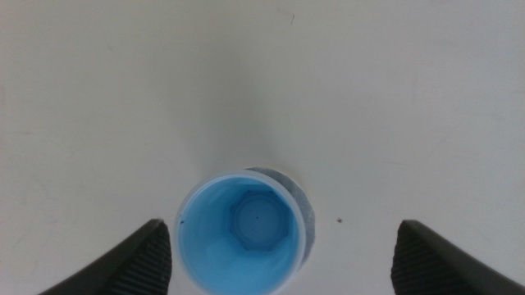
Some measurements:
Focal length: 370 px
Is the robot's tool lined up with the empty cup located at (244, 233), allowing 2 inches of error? no
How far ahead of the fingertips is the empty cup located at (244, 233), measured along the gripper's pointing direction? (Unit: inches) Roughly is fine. 5 inches
